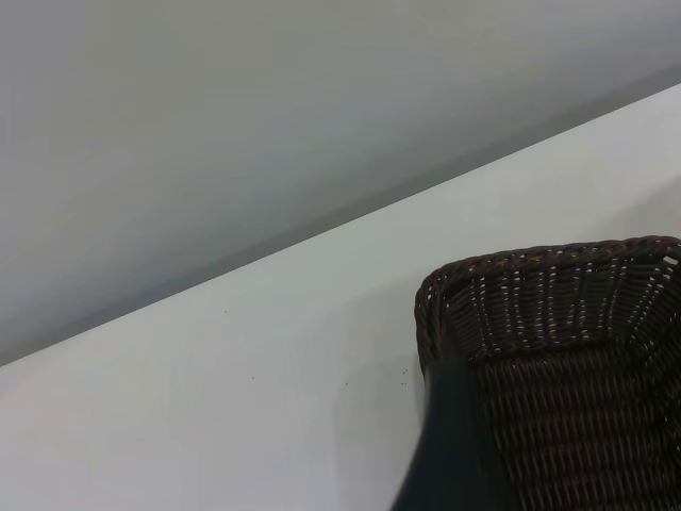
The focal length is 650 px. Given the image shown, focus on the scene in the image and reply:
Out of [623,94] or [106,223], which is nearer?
[106,223]

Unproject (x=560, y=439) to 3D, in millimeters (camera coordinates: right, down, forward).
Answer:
(150, 124, 464)

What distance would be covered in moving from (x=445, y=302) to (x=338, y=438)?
142 mm

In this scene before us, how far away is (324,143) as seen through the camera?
24.51 inches

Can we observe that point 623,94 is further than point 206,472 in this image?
Yes

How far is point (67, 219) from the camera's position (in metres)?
0.574

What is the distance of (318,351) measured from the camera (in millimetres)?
554

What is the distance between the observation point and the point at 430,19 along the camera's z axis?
1.839ft

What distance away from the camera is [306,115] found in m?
0.589

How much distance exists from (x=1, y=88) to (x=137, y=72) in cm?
9.3

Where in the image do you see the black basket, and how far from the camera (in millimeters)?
(575,351), 504 millimeters

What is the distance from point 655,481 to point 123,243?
48.5 cm

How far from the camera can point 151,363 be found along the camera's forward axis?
575 mm

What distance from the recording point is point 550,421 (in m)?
0.473

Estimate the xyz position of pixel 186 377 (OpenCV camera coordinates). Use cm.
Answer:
(-13.8, 9.8, 56.1)

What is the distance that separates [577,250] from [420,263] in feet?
0.561

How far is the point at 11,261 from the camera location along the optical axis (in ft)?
1.921
